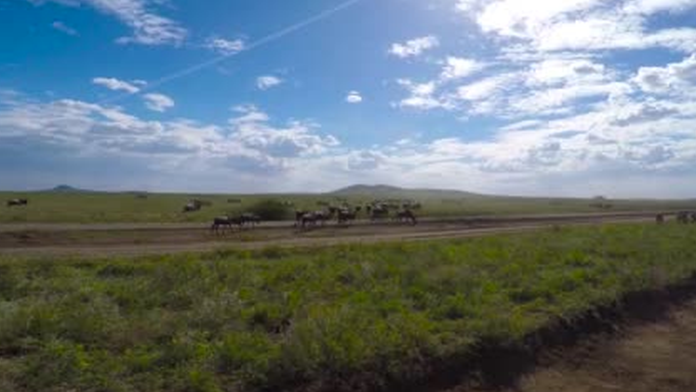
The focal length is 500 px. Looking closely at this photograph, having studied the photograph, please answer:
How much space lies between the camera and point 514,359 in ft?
26.3

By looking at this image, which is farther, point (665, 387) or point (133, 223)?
point (133, 223)

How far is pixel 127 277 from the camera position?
39.3 ft

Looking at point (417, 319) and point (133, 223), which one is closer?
point (417, 319)

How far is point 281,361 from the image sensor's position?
6628mm

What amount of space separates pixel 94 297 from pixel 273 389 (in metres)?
4.70

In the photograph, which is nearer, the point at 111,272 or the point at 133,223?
the point at 111,272

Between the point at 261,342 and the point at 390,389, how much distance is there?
1.89 metres

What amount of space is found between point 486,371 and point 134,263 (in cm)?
961

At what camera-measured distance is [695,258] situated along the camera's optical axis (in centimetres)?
1642

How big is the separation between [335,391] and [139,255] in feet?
41.3

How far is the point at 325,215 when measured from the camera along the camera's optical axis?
138 ft

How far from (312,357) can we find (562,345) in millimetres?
4764

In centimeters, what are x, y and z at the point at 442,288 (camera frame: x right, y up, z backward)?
(211, -206, -1116)

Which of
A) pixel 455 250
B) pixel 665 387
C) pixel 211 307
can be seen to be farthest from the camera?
pixel 455 250

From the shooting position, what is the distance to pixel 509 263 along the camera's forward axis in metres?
14.5

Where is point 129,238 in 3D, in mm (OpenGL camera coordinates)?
(-10338, -2027, -24714)

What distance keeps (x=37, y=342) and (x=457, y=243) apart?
1677 cm

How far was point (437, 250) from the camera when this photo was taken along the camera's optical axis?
698 inches

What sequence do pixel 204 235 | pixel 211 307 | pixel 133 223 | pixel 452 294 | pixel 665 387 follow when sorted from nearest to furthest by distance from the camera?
1. pixel 665 387
2. pixel 211 307
3. pixel 452 294
4. pixel 204 235
5. pixel 133 223

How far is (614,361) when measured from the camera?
8422mm

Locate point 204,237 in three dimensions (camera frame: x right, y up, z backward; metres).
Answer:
(-7.54, -2.18, -27.34)

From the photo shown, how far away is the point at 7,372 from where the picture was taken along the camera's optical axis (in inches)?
226
